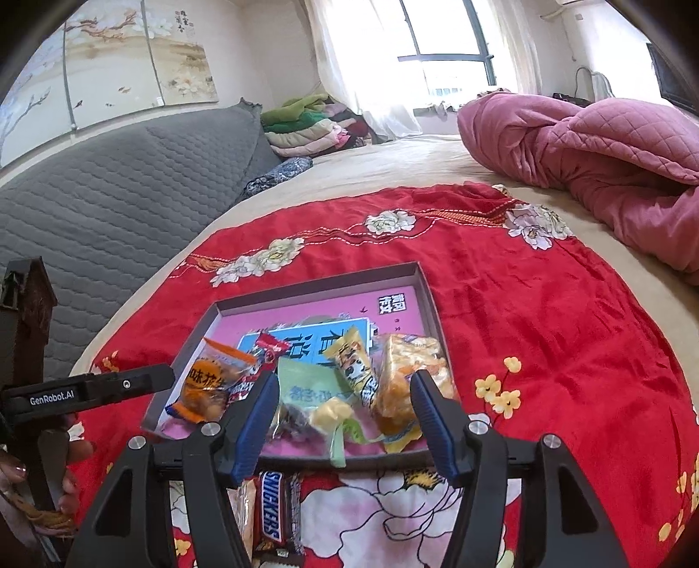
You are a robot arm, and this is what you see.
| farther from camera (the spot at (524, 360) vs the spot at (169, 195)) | the spot at (169, 195) |
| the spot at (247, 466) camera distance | 7 centimetres |
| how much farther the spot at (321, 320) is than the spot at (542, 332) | 11 centimetres |
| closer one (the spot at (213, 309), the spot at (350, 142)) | the spot at (213, 309) |
